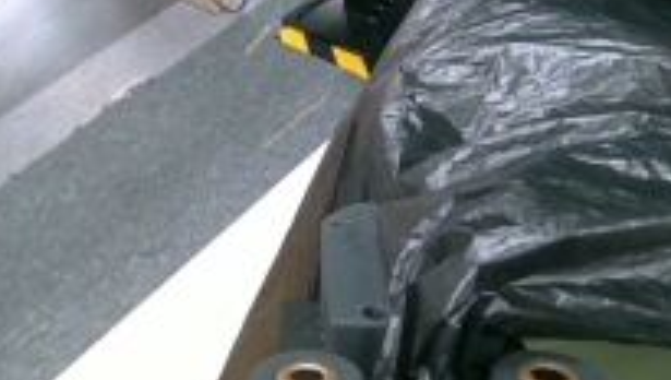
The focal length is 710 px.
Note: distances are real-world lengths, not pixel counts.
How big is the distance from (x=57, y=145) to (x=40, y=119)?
0.108 metres

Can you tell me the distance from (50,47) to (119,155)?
482mm

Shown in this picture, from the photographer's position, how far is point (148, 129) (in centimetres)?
147.9

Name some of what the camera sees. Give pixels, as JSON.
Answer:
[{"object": "bag", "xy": [430, 371]}]

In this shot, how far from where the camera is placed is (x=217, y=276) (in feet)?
1.483

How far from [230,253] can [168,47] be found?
1.303 m

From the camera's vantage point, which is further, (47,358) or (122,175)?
(122,175)

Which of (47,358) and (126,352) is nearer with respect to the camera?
(126,352)

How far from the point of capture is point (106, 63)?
1653mm

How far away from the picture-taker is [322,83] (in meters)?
1.510

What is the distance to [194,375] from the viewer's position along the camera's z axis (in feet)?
1.326

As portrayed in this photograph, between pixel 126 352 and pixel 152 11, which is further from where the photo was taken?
pixel 152 11

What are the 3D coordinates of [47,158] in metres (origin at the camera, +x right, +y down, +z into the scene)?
(-0.598, -0.064, 1.455)

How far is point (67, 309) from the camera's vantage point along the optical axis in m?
1.191

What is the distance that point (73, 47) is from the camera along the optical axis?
5.638 ft

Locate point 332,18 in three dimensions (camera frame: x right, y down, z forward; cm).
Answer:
(-1.0, -39.4, 165.9)

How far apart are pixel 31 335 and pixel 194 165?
439 mm

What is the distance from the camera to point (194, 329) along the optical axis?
42.6cm
